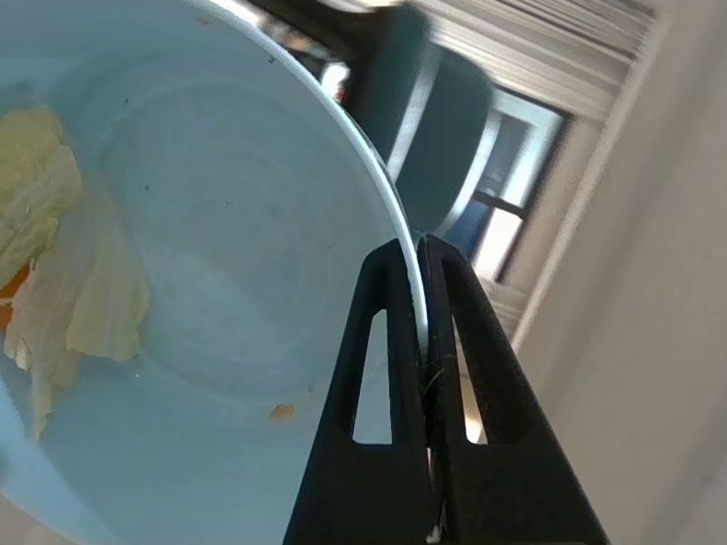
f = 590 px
1. Estimate the extra distance from the camera to the spot at pixel (430, 176) compared with the spot at pixel (676, 371).
0.782m
2. How far are the spot at pixel (676, 371) and the spot at pixel (674, 503) from each other?
0.099m
3. Determine whether the spot at pixel (674, 503) is positioned at a distance of less than 0.81m from the camera. Return a boolean.
true
4. What's the camera's distance to the spot at pixel (688, 405)?
0.433m
5. distance from camera to the spot at pixel (688, 430)?
0.425m
